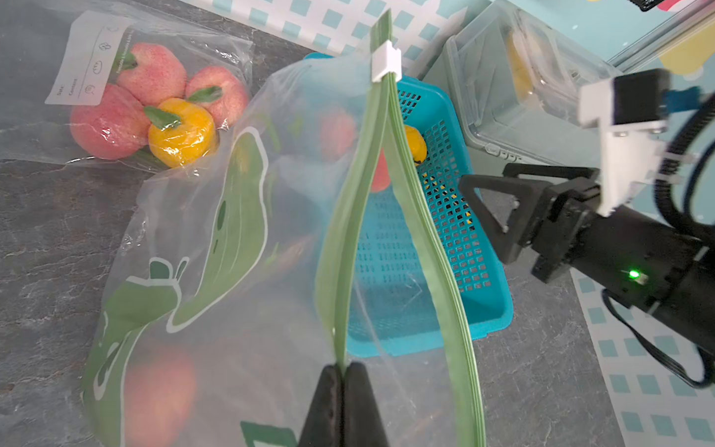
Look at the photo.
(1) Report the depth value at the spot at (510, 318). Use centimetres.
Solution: 44.1 cm.
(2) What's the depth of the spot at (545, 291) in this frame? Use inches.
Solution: 26.3 in.
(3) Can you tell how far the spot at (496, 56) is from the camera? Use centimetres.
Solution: 51.9 cm.
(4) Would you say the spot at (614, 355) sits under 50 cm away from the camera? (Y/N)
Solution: N.
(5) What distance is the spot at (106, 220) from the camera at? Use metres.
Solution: 0.339 m.
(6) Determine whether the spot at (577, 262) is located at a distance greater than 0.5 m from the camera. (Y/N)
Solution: N.
